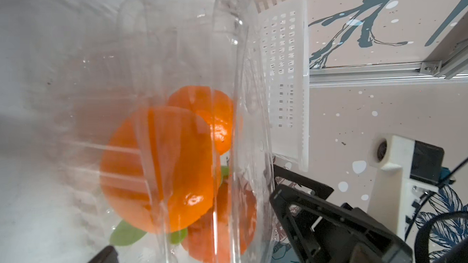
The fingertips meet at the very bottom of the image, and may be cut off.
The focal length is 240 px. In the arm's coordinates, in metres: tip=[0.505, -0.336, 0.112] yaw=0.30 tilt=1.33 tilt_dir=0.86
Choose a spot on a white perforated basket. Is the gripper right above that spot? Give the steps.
White perforated basket: pixel (282, 16)
Spot straight below the gripper: (62, 229)
Offset right in the image ≈ 0.261 m
Offset up in the image ≈ 0.215 m
Image right, in the arm's axes = (cos(yaw), sin(yaw)) = (cos(0.30), sin(0.30)) = (0.955, 0.296)
Image up, in the arm's axes = (-sin(yaw), cos(yaw)) = (-0.296, 0.955)
Move = offset right × image right + offset up × image up = 0.261 × (0.955, 0.296) + 0.215 × (-0.296, 0.955) = (0.186, 0.283) m
New position = tip + move = (0.505, -0.336) + (0.186, 0.283) = (0.691, -0.053) m
Length of the move = √(0.186² + 0.283²) = 0.339 m
Lined up (within 0.02 m)? 0.339 ≥ 0.02, so no
